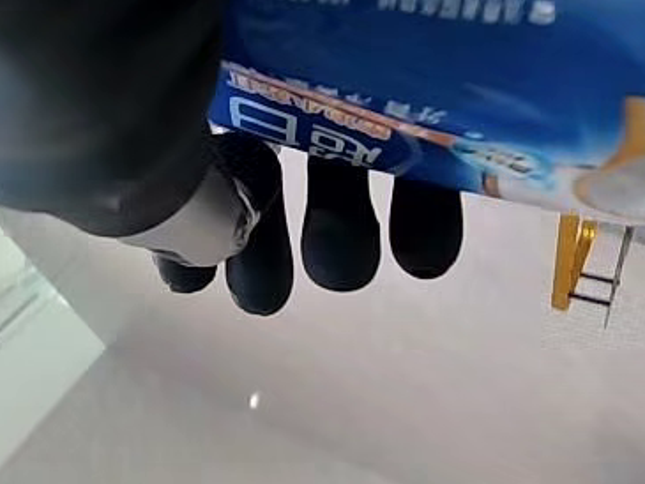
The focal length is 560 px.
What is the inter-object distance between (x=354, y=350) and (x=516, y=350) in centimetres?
33.2

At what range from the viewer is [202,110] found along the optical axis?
0.081 metres

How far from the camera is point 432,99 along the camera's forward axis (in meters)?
0.088

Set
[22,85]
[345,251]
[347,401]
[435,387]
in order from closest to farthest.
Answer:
[22,85]
[345,251]
[435,387]
[347,401]

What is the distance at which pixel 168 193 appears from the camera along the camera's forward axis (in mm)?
82

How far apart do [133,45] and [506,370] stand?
0.839 meters

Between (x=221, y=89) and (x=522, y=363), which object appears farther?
(x=522, y=363)

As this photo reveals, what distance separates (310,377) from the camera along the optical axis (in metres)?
1.201

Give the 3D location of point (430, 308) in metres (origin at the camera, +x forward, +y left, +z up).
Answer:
(0.835, -0.159, -0.099)

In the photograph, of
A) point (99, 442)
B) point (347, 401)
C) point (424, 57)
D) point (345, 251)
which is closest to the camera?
point (424, 57)

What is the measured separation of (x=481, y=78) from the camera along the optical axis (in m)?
0.083

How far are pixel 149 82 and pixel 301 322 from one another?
3.385 feet

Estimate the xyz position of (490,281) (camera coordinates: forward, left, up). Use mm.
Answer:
(732, -216, -52)

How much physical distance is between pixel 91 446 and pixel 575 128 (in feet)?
5.691

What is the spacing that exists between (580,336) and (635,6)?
2.313ft

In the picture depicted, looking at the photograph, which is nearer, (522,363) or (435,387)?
(522,363)

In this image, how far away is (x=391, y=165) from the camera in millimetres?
105

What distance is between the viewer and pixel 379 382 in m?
1.057

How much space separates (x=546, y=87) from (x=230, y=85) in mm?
51

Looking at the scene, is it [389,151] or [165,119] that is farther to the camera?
[389,151]

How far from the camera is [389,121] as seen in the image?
0.095m

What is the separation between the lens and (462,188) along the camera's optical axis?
10.4cm

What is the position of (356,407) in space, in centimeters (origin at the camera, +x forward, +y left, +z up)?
(117.6, -6.9, -34.8)
